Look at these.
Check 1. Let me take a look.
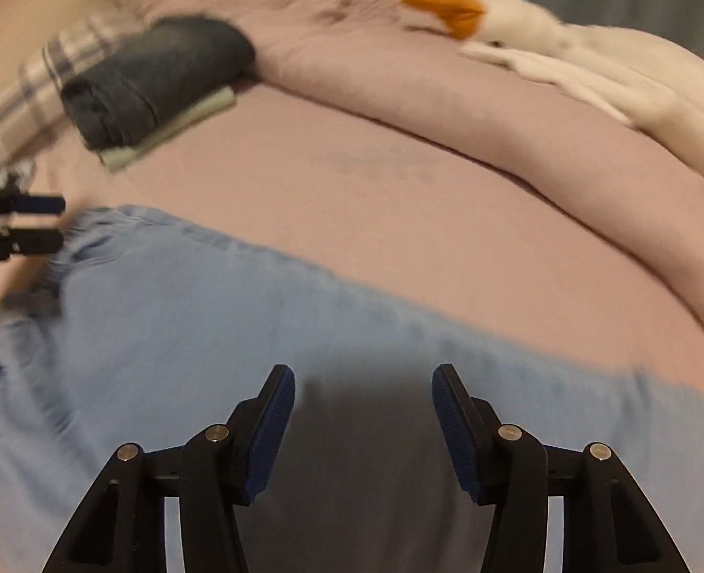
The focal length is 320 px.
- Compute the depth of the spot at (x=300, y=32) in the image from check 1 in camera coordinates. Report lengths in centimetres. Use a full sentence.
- Along the camera's viewing axis, the spot at (x=300, y=32) in the image from check 1 is 38.6 centimetres out.
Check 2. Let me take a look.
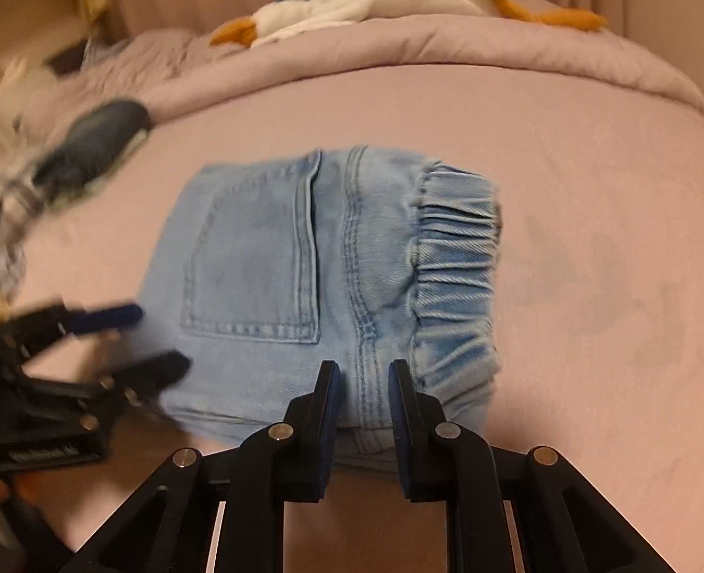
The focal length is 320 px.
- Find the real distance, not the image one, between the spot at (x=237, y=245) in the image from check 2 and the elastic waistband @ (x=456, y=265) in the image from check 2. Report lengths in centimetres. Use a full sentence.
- The spot at (x=237, y=245) in the image from check 2 and the elastic waistband @ (x=456, y=265) in the image from check 2 are 12.5 centimetres apart.
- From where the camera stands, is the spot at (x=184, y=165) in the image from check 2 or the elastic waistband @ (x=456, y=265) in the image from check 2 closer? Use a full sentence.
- Checking the spot at (x=184, y=165) in the image from check 2 against the elastic waistband @ (x=456, y=265) in the image from check 2, the one with less depth is the elastic waistband @ (x=456, y=265) in the image from check 2.
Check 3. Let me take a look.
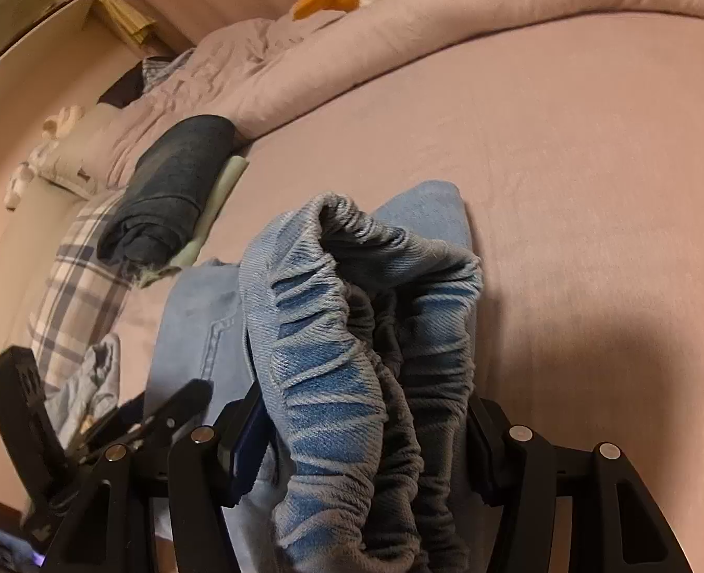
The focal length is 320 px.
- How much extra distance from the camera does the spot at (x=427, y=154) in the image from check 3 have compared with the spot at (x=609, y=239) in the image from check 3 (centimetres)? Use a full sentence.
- The front-to-back separation from the spot at (x=609, y=239) in the image from check 3 back to the spot at (x=427, y=154) in the image from check 3 is 9.6 centimetres.
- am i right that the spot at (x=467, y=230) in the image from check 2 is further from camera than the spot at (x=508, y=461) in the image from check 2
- Yes
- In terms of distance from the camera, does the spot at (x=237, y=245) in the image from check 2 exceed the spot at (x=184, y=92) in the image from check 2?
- No
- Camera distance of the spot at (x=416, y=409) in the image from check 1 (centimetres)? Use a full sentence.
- Seen from the camera, the spot at (x=416, y=409) in the image from check 1 lies at a depth of 17.1 centimetres.
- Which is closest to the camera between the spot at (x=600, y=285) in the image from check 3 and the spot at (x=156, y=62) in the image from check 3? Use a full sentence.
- Between the spot at (x=156, y=62) in the image from check 3 and the spot at (x=600, y=285) in the image from check 3, the nearer to the camera turns out to be the spot at (x=600, y=285) in the image from check 3.
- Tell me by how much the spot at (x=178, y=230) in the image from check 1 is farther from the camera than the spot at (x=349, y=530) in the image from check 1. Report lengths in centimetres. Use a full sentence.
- The additional distance from the camera to the spot at (x=178, y=230) in the image from check 1, beyond the spot at (x=349, y=530) in the image from check 1, is 10.2 centimetres.
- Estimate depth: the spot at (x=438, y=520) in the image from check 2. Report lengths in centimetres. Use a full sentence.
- The spot at (x=438, y=520) in the image from check 2 lies at roughly 10.4 centimetres from the camera.
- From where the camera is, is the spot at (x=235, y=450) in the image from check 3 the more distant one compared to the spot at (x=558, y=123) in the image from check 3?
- No
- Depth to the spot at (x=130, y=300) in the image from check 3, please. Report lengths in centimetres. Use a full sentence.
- The photo places the spot at (x=130, y=300) in the image from check 3 at a depth of 50.5 centimetres.
